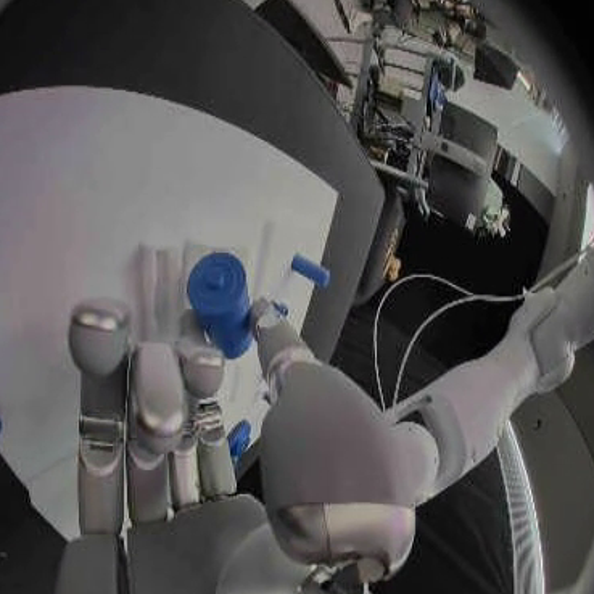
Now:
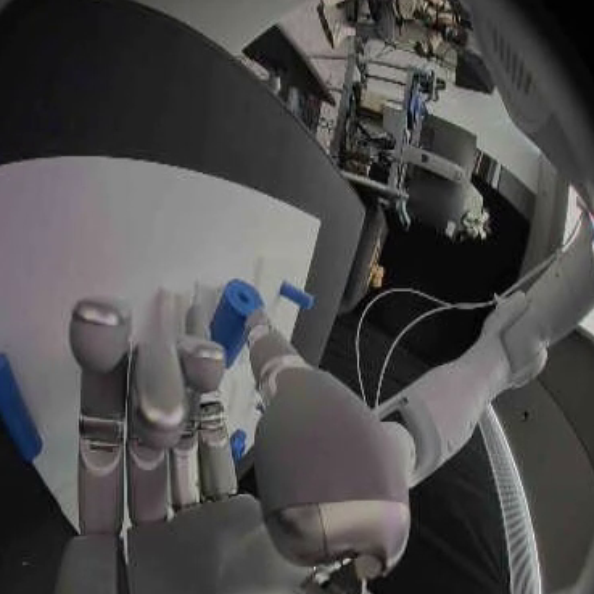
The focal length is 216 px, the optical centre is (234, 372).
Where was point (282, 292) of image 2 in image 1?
[295, 266]
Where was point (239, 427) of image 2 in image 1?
[243, 418]
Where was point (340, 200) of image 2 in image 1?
[359, 172]
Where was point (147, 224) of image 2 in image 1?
[127, 167]
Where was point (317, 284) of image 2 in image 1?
[333, 262]
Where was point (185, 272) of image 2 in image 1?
[177, 229]
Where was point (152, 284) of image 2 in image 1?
[134, 240]
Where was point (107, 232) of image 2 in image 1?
[77, 175]
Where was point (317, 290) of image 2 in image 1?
[333, 269]
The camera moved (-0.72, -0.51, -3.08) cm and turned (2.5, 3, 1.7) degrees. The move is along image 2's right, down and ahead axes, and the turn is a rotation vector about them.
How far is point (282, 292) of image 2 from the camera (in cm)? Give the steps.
In image 1: (295, 266)
Lens distortion: too large to triangulate
Depth ≈ 26.2 cm
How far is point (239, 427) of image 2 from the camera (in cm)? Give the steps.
In image 1: (243, 418)
Lens distortion: too large to triangulate
Depth ≈ 35.2 cm
